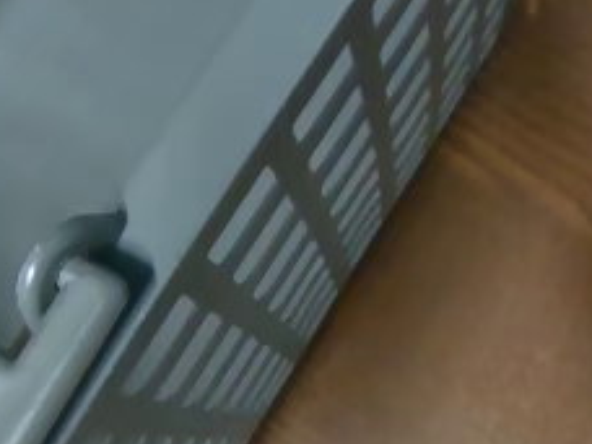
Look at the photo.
nearer the camera, point (6, 432) or point (375, 105) - Point (6, 432).
depth at point (151, 214) - 15 centimeters.
foreground pick, point (271, 367) vs point (206, 367) - Point (206, 367).
